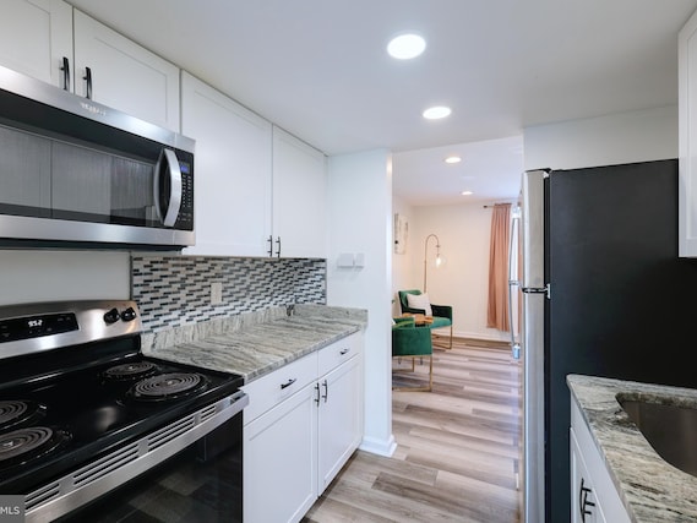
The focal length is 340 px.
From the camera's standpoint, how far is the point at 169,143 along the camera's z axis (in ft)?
4.05

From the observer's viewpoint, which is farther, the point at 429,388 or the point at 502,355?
the point at 502,355

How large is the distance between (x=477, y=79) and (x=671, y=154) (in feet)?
3.88

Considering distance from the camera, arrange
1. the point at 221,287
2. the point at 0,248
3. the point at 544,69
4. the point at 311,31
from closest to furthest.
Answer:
the point at 0,248, the point at 311,31, the point at 544,69, the point at 221,287

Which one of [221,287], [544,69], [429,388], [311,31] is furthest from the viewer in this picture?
[429,388]

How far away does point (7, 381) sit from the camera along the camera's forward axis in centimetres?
103

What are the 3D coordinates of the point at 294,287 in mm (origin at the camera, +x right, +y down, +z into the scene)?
(-447, 210, 2727)

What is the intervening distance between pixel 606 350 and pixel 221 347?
172 centimetres

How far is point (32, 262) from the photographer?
1.17 metres

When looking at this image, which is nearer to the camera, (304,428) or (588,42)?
(588,42)

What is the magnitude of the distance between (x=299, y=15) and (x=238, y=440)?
1.56m

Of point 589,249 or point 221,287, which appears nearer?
point 589,249

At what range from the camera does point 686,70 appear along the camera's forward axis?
48.6 inches

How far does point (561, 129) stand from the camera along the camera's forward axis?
2.07 metres

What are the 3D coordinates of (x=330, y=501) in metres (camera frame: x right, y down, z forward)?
(-0.11, 1.39, 1.95)

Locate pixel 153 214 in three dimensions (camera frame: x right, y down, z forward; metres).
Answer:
(-0.71, -0.17, 1.18)

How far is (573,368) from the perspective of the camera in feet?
4.79

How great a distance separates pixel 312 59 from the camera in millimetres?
1411

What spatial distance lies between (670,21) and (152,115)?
1.92 metres

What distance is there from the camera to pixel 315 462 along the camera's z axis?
1839mm

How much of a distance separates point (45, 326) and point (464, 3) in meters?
1.81

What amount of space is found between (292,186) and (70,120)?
52.6 inches

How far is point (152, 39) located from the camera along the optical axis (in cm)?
126
